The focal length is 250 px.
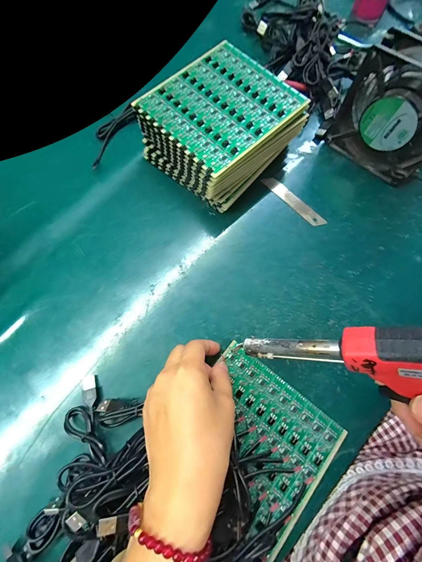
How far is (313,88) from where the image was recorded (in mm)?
379

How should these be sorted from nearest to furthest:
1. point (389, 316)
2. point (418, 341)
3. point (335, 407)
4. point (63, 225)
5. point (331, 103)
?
point (418, 341)
point (335, 407)
point (389, 316)
point (63, 225)
point (331, 103)

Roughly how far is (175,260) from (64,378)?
7.04 inches

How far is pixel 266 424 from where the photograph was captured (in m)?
0.256

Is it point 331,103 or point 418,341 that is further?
point 331,103

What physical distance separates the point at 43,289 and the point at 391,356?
344 mm

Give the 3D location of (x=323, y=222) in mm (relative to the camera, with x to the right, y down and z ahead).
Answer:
(145, -76, 327)

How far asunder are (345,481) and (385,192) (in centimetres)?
36.9

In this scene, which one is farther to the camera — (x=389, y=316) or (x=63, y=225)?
(x=63, y=225)

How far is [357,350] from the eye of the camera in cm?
18.0

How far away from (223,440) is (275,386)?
100 millimetres

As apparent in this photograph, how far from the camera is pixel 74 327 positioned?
0.947ft

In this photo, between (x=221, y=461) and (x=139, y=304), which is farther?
(x=139, y=304)

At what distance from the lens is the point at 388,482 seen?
0.926 feet

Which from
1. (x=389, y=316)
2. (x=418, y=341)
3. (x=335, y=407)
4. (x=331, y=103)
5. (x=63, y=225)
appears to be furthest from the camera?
(x=331, y=103)

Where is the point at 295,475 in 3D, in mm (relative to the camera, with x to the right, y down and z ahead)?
(81, 186, 241)

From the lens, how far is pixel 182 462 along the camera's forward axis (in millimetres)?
172

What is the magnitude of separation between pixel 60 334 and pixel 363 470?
399 mm

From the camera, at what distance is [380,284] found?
11.83 inches

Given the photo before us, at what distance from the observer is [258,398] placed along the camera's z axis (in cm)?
26.4

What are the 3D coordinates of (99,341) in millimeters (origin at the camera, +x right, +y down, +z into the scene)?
(-125, 68, 285)

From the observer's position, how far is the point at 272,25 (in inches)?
15.22

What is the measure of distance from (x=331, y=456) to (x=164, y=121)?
0.393m
